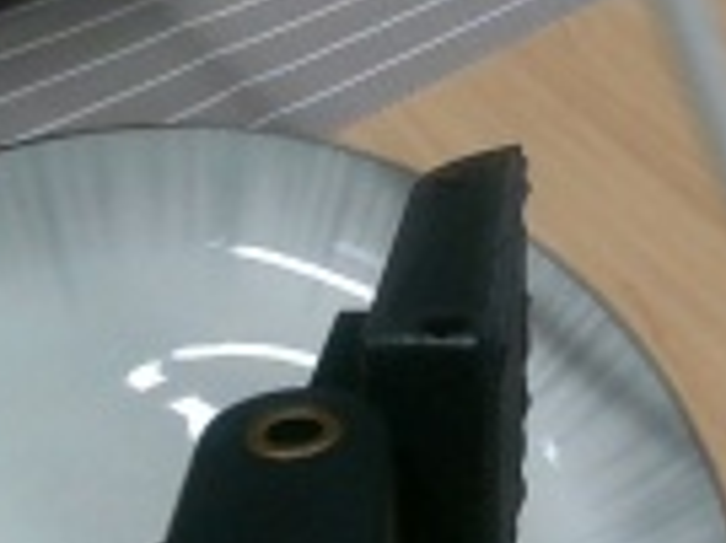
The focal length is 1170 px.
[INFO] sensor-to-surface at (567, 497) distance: 23 cm
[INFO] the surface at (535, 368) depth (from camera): 23 cm
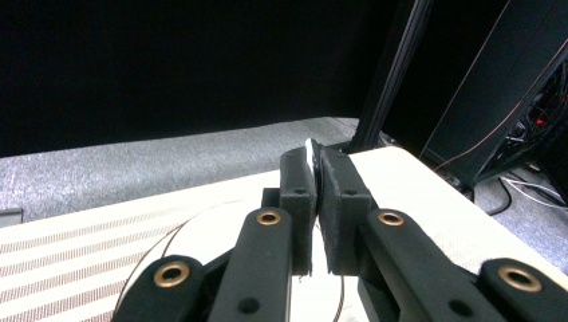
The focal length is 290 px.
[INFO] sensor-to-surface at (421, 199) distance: 37 cm
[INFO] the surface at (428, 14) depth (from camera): 105 cm
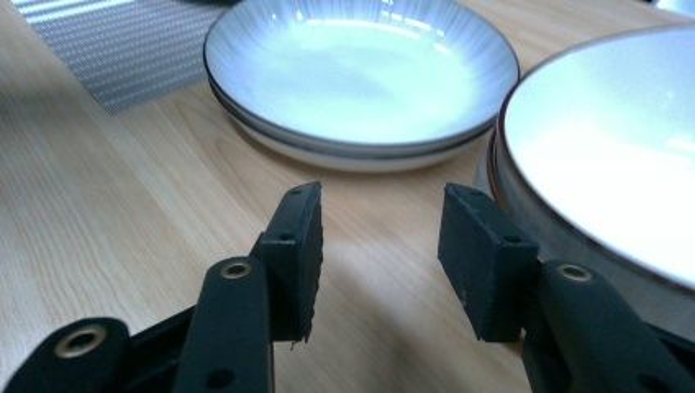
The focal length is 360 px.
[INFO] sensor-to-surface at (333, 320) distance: 14 cm
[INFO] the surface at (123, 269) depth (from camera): 15 cm
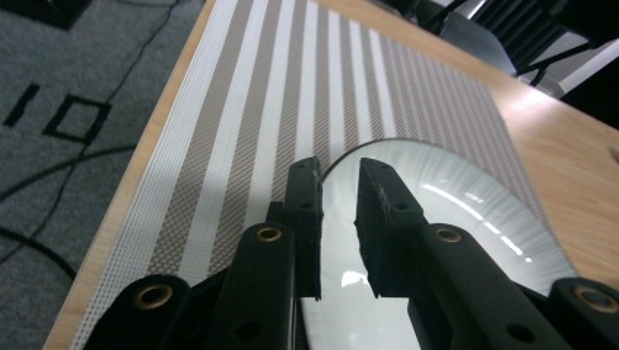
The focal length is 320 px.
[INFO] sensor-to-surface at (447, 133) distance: 27 cm
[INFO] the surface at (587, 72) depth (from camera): 222 cm
